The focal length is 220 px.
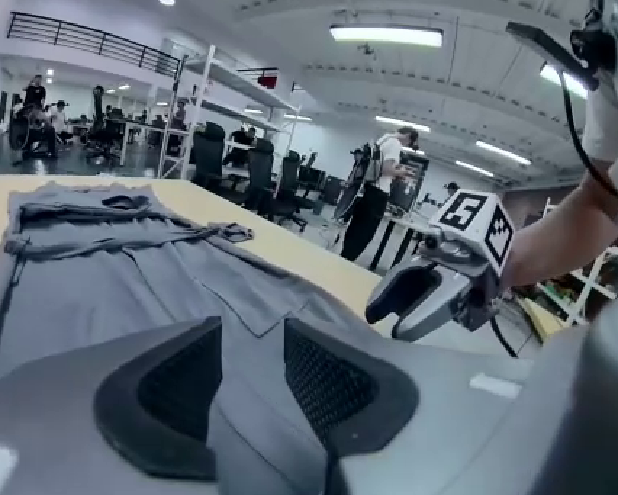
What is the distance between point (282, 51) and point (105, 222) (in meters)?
4.268

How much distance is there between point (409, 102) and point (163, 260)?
5104 millimetres

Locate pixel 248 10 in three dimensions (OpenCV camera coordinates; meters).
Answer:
(-0.560, -3.018, 1.780)

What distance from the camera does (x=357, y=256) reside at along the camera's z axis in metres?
2.569

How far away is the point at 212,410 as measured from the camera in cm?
16.2

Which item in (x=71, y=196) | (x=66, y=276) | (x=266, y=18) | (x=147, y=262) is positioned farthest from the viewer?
(x=266, y=18)

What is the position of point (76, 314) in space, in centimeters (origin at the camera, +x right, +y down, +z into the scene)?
(-23.9, 8.5, 15.0)

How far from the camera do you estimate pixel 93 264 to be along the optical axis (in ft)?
0.731

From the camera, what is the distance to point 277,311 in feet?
1.026

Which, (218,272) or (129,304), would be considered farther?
(218,272)

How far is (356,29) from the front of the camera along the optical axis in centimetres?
164.8

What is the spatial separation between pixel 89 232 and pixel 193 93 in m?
2.636

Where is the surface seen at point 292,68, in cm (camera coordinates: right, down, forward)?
(-13.5, -331.7, 333.2)

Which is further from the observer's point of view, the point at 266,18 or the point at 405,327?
the point at 266,18

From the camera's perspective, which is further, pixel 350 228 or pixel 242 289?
pixel 350 228

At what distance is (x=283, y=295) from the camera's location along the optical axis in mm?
370

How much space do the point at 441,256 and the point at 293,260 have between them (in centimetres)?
33.9

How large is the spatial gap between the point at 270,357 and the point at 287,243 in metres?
0.417

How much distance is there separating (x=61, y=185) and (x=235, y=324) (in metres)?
0.709

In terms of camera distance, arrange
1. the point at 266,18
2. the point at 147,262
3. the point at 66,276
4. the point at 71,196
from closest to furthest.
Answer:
the point at 66,276 → the point at 147,262 → the point at 71,196 → the point at 266,18

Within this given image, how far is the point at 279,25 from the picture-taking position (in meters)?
2.178

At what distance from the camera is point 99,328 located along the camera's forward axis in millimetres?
160

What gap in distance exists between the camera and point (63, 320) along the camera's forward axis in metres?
0.135
